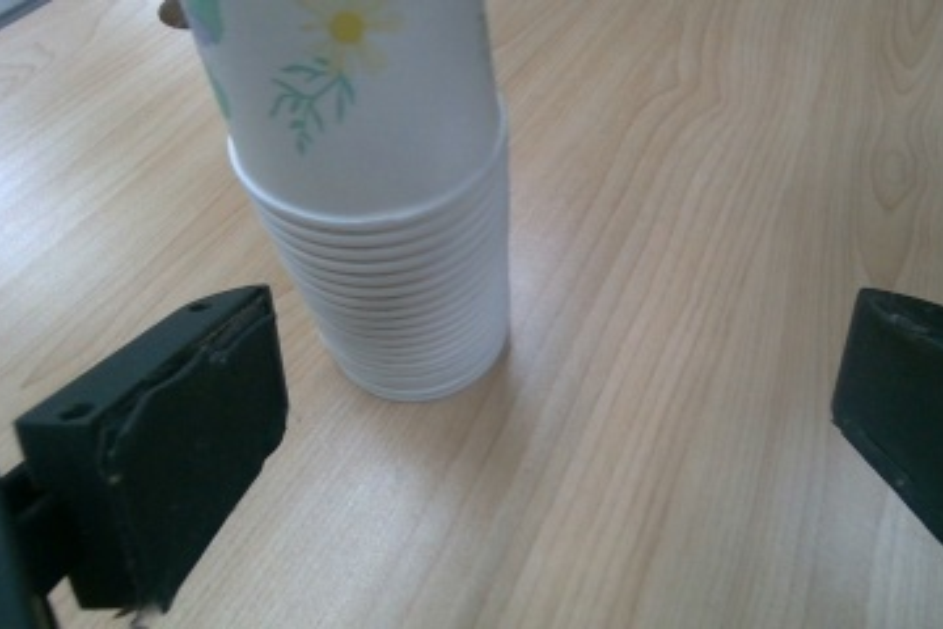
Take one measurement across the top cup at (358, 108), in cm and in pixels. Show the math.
Physical size ≈ 6.0 cm
Opposite edges: (223, 108), (496, 108)
Size in the image = 496 − 223 = 273 px
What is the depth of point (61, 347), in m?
0.221
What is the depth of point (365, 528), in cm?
18.8
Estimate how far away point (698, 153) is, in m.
0.289
